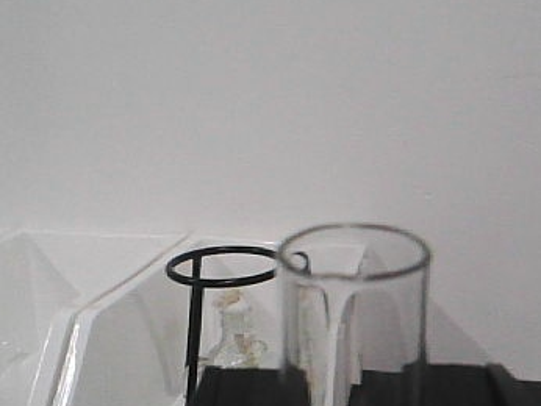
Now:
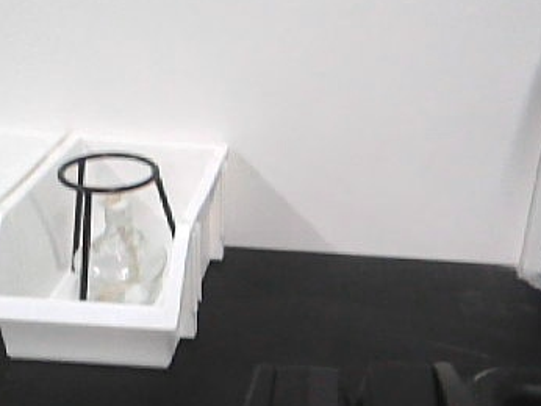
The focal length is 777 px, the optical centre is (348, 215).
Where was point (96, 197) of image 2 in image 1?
[210, 295]
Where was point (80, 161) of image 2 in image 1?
[195, 255]
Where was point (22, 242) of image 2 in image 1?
[121, 352]
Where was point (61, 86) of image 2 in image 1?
[183, 179]
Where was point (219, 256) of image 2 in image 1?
[358, 381]
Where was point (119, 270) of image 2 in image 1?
hidden
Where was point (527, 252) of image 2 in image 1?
out of view
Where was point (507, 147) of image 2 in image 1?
out of view
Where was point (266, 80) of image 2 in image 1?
[417, 159]
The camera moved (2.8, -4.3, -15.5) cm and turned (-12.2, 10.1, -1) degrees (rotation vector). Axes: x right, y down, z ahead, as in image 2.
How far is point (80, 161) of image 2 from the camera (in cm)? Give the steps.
In image 1: (195, 255)
Lens distortion: small
With the camera's turn undone = (195, 255) rotated by (12.2, -10.1, 1) degrees = (43, 82)
Parallax in y = 82 - 161 = -79 px
Pixels from centre = 82 - 215 = -133 px
Depth = (focal length * move down - pixels from centre * move ahead) / parallax = (777 * (-4.3) - (-133) * (-15.5)) / (-79) = (-3341.1 - 2061.5) / (-79) = -5402.6 / (-79) = 68.4 cm
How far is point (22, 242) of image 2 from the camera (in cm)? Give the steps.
In image 1: (121, 352)
Lens distortion: small
With the camera's turn undone = (121, 352) rotated by (12.2, -10.1, 1) degrees = (-34, 183)
Parallax in y = 183 - 242 = -59 px
Pixels from centre = 183 - 215 = -32 px
Depth = (focal length * move down - pixels from centre * move ahead) / parallax = (777 * (-4.3) - (-32) * (-15.5)) / (-59) = (-3341.1 - 496) / (-59) = -3837.1 / (-59) = 65.0 cm
